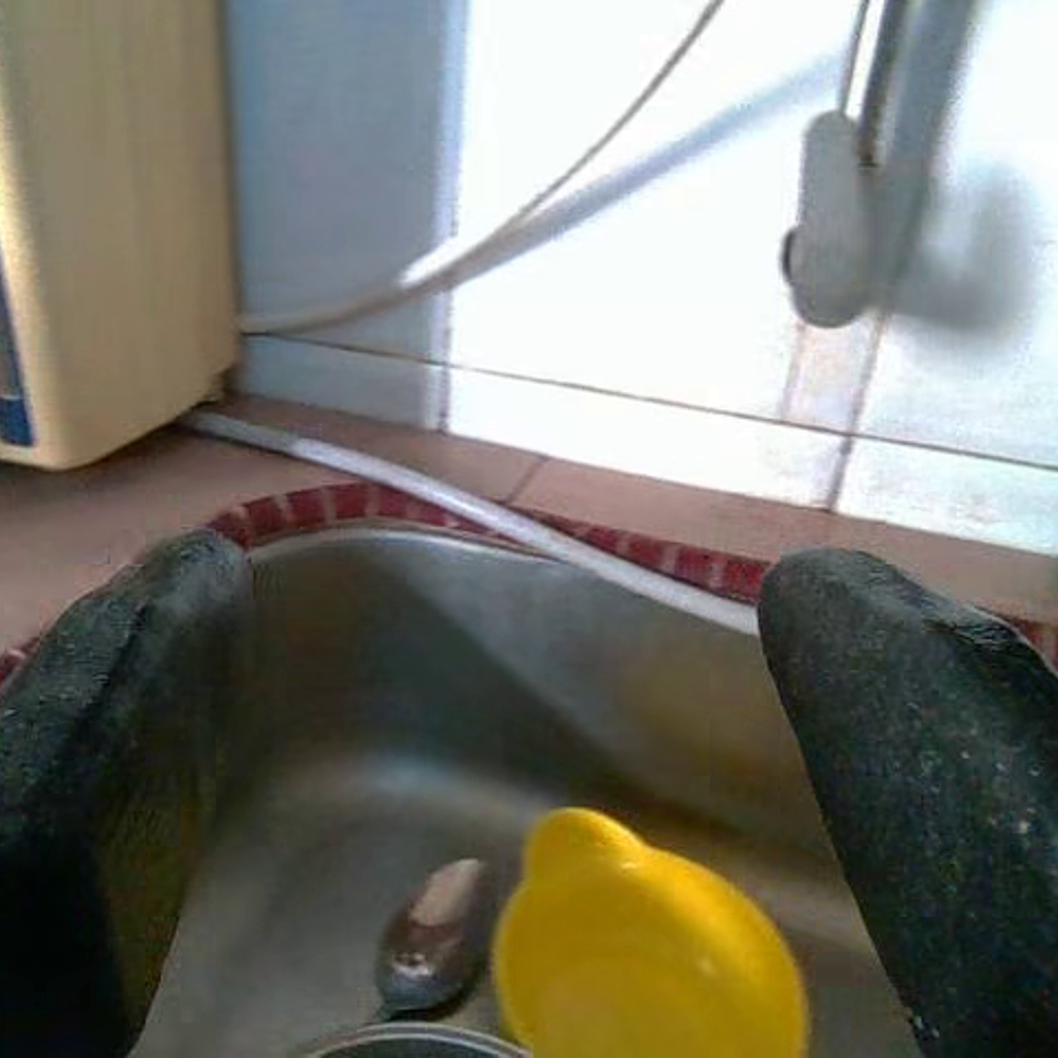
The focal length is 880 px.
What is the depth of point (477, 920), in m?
0.366
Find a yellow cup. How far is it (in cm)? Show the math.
Position in the image: (631, 953)
Edge pixels: (497, 933), (779, 933)
Size in the image = 779 − 497 = 282 px
Physical size ≈ 10.3 cm
Depth = focal length × physical size ÷ size in the image = 880 × 10.3 ÷ 282 = 32.1 cm
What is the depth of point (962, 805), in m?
0.065
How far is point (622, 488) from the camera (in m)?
0.409
